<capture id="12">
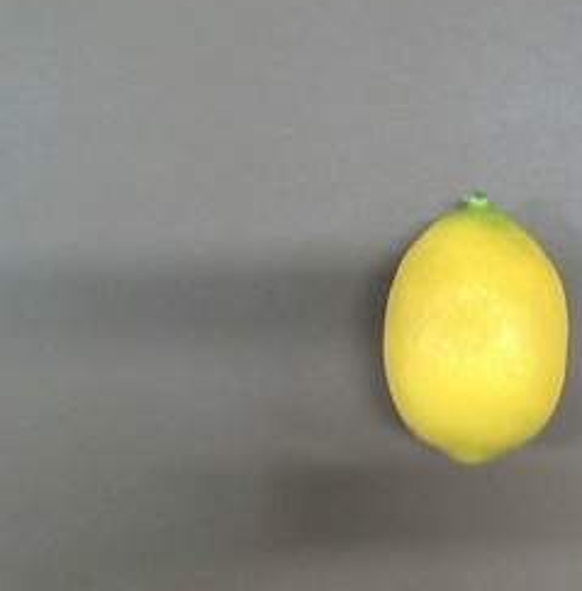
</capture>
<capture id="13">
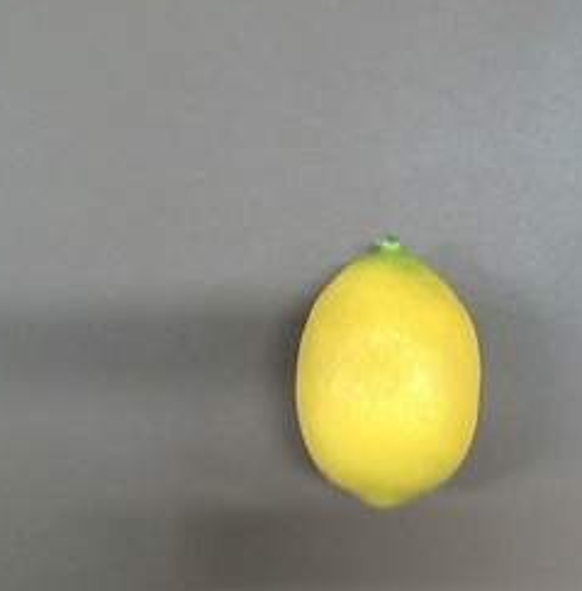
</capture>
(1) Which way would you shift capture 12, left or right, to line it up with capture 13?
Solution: left
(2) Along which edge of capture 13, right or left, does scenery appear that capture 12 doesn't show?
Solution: right
